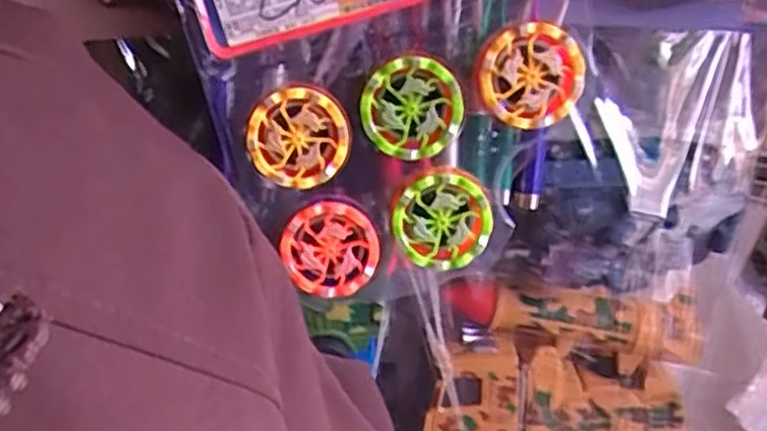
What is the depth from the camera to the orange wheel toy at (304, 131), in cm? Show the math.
Opposite edges: (244, 138), (351, 138)
True size parallel to the image plane ≈ 4.4 cm
Size in the image = 351 − 244 = 107 px
Focal length ≈ 730 px
Depth = focal length × true size ÷ size in the image = 730 × 4.4 ÷ 107 = 30.0 cm
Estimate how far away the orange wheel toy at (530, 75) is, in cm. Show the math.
Opposite edges: (476, 74), (586, 74)
True size parallel to the image plane ≈ 4.3 cm
Size in the image = 586 − 476 = 110 px
Depth = focal length × true size ÷ size in the image = 730 × 4.3 ÷ 110 = 28.5 cm
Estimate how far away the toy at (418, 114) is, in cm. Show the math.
Opposite edges: (411, 54), (411, 161)
True size parallel to the image plane ≈ 4.3 cm
Size in the image = 161 − 54 = 107 px
Depth = focal length × true size ÷ size in the image = 730 × 4.3 ÷ 107 = 29.3 cm
